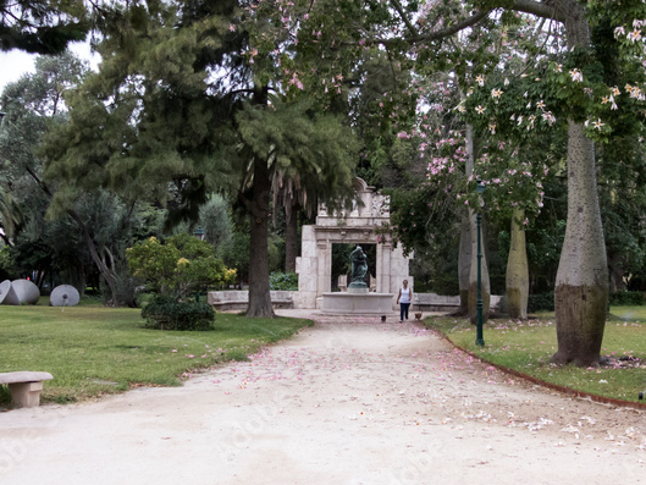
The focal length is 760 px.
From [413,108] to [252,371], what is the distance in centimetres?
483

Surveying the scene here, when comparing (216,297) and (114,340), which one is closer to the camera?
(114,340)

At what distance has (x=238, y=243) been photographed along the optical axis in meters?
42.2

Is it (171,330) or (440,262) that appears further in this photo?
(440,262)

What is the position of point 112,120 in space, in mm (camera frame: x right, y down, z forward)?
(-5688, -3313, 20646)

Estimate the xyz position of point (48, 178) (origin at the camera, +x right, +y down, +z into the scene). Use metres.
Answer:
(-7.48, -1.73, 20.81)

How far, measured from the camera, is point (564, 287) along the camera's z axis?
39.1 ft

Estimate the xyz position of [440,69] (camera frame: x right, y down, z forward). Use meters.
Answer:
(1.76, -2.60, 11.28)

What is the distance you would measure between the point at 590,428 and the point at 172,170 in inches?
550

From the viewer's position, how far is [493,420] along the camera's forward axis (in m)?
7.96

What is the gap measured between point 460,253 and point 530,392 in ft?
53.1

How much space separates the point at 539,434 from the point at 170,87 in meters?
16.3

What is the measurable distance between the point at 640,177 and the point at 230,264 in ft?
82.0

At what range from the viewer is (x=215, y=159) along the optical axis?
66.2 ft

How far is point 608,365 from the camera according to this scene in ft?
39.4

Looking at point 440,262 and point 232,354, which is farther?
point 440,262

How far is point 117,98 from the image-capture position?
2123 cm

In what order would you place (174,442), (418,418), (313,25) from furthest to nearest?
(313,25), (418,418), (174,442)

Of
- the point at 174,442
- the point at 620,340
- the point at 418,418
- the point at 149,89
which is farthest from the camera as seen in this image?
the point at 149,89

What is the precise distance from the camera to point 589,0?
6.94 metres

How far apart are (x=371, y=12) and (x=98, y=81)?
12.2 meters

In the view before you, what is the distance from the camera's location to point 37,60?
124 feet

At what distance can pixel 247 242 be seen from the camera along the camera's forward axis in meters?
42.2
